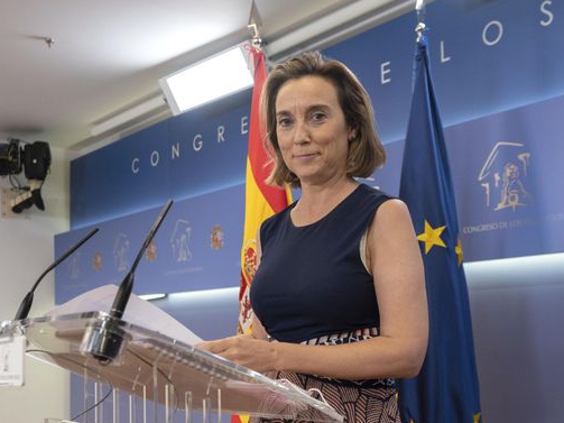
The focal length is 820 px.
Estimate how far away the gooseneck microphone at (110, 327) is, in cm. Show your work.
Opposite edges: (173, 202), (82, 351)
True span parallel to the image plane ≈ 18.2 cm
Apparent span = √((173 - 82)² + (351 - 202)²) = 175 px
Distance = focal length × true span / apparent span = 820 × 18.2 / 175 = 85.3 cm
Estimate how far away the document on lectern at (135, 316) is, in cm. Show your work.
Opposite edges: (50, 309), (202, 340)
True span parallel to the image plane ≈ 20.4 cm
Apparent span = √((202 - 50)² + (340 - 309)²) = 155 px
Distance = focal length × true span / apparent span = 820 × 20.4 / 155 = 107.9 cm
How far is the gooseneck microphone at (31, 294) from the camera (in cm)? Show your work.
Opposite edges: (93, 228), (16, 321)
True span parallel to the image plane ≈ 18.7 cm
Apparent span = √((93 - 16)² + (321 - 228)²) = 121 px
Distance = focal length × true span / apparent span = 820 × 18.7 / 121 = 126.7 cm
